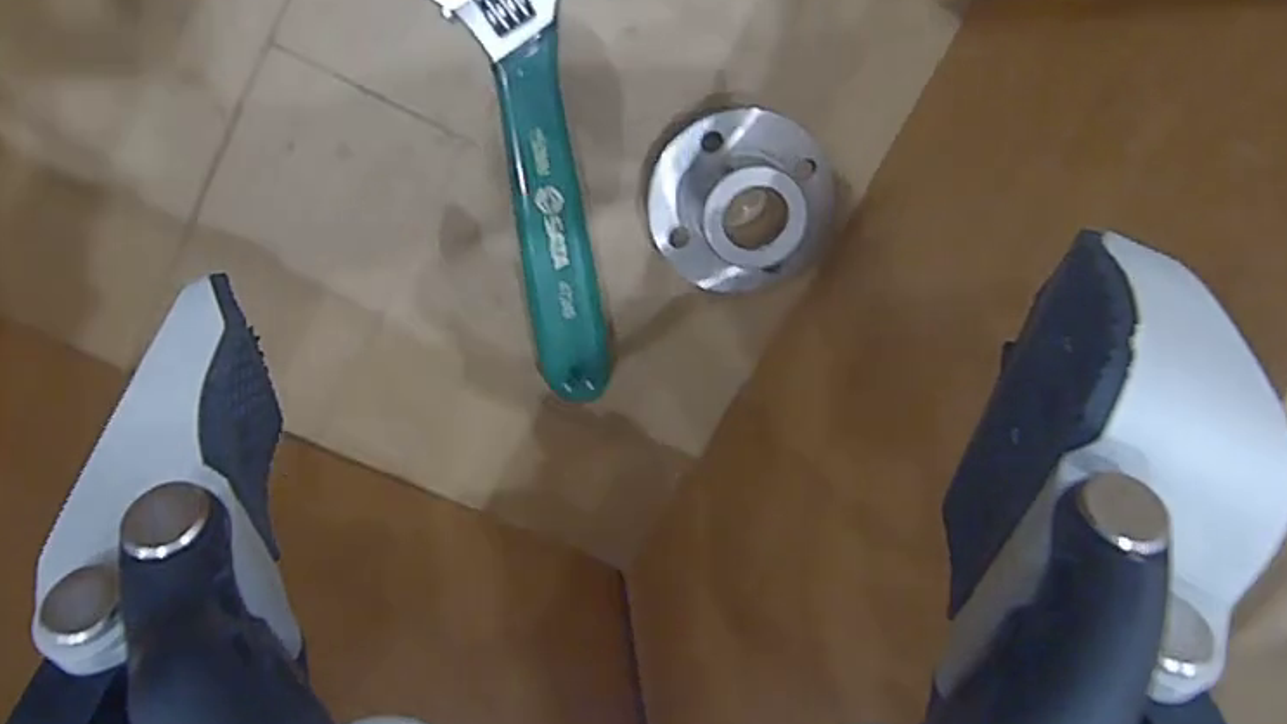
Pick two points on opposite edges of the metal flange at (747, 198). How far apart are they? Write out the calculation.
Physical size ≈ 5.7 cm
Endpoints: (647, 212), (836, 186)
Apparent size = sqrt((836 - 647)^2 + (212 - 186)^2) = 191 px
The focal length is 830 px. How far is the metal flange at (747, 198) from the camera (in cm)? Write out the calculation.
Depth = focal length * physical size / apparent size = 830 * 5.7 / 191 = 24.8 cm
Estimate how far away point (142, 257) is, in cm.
24.2
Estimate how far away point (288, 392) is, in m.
0.261
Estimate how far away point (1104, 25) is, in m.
0.181
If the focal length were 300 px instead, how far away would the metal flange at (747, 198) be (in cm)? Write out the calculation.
Depth = focal length * physical size / apparent size = 300 * 5.7 / 191 = 9.0 cm
